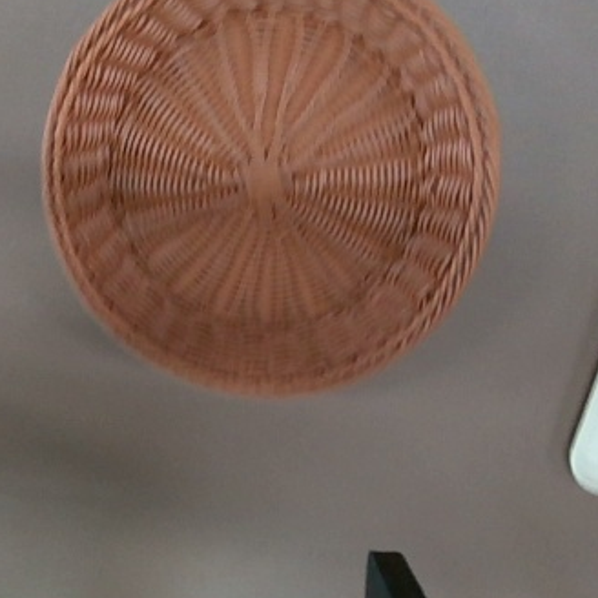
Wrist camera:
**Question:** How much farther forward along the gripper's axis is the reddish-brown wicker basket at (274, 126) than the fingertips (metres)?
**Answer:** 0.347 m.

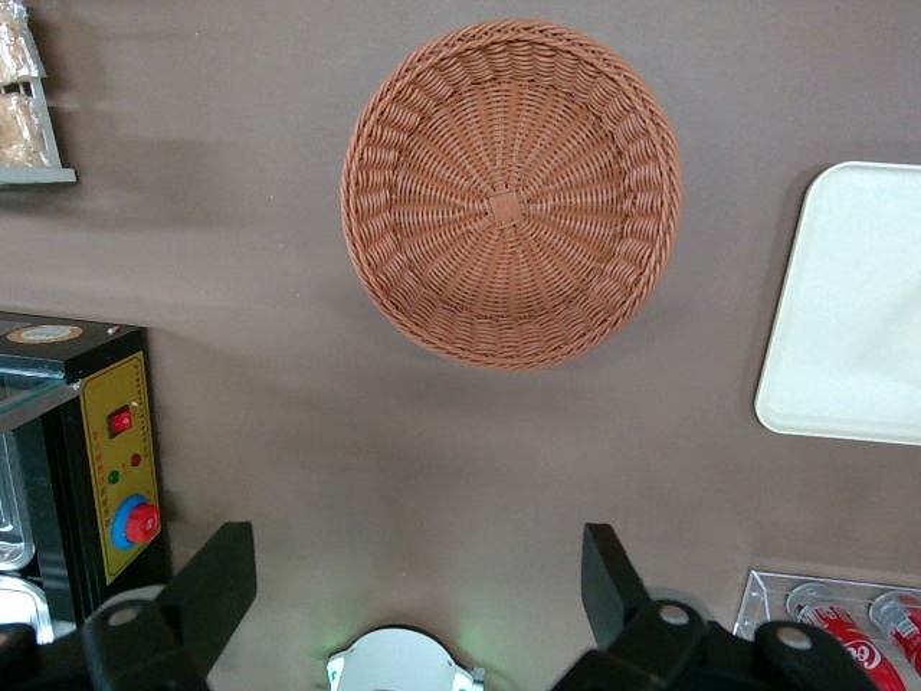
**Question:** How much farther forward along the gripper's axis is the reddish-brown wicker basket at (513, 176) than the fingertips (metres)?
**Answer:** 0.382 m.

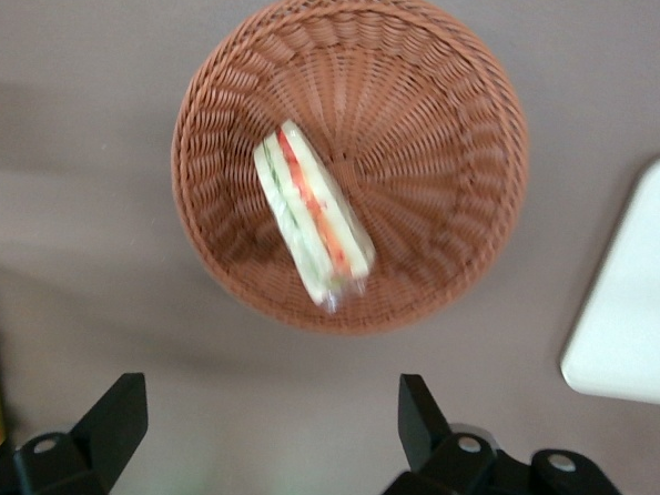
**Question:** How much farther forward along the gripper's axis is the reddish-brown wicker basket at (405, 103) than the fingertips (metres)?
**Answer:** 0.235 m.

